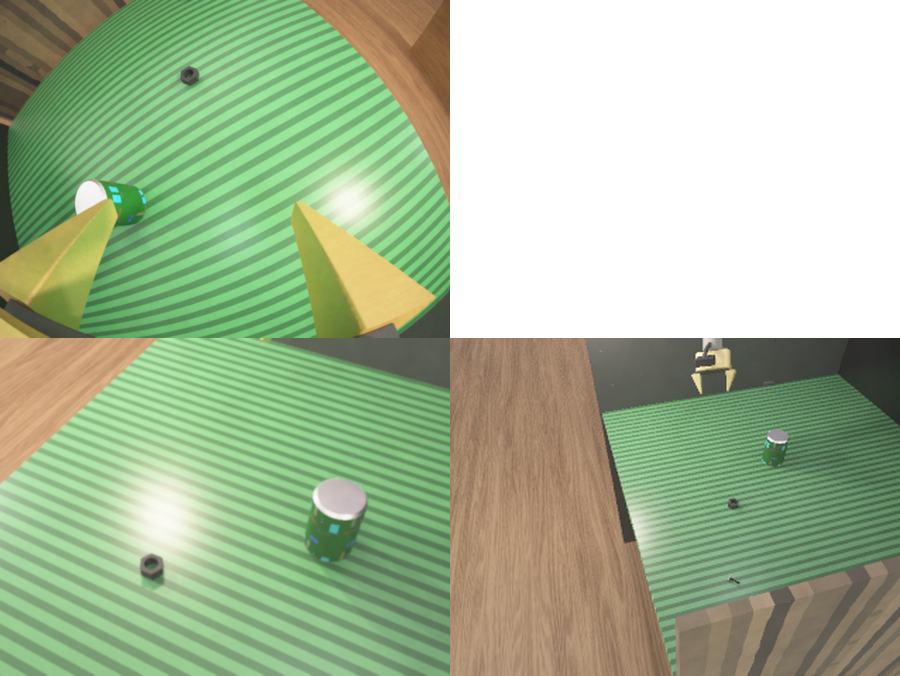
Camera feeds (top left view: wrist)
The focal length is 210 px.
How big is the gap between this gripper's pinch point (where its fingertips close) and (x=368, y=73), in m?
0.413

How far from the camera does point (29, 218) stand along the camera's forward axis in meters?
0.451

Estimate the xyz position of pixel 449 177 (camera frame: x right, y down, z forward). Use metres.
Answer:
(1.578, 0.057, 0.912)

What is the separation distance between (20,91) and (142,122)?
0.726 m

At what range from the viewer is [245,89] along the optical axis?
359 millimetres

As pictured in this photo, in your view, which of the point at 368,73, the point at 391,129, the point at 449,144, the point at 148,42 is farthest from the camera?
the point at 449,144

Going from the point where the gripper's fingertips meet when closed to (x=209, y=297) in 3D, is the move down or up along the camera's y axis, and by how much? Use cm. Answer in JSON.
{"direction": "down", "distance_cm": 19.6}

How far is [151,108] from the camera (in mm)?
395

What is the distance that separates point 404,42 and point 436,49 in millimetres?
355

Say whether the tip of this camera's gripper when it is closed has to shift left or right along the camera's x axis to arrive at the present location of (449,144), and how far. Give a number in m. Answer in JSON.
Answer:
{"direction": "right", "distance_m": 1.654}

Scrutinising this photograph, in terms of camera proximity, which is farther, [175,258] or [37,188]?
[37,188]

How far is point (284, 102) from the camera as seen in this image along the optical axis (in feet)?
1.118

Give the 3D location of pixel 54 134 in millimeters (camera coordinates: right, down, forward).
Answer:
(-482, -98, 465)

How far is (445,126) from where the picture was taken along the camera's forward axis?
960mm

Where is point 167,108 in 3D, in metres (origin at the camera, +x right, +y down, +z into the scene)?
(-0.109, -0.114, 0.387)

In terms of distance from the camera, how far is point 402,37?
3.673 ft

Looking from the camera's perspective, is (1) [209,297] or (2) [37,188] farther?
(2) [37,188]

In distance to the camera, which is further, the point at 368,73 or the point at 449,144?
the point at 449,144

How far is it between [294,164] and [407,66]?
169.6 centimetres

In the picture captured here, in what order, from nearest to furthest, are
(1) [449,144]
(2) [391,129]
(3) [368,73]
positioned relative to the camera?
1. (2) [391,129]
2. (3) [368,73]
3. (1) [449,144]

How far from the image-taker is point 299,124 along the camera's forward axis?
1.081ft

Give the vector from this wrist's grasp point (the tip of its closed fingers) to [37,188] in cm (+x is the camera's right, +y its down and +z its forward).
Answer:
(-53.6, 4.0, 36.4)

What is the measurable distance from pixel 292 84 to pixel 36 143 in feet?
2.401

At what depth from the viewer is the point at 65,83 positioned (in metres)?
0.494

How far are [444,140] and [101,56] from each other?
6.547 ft

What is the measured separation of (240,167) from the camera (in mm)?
339

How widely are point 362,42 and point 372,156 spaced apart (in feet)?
5.031
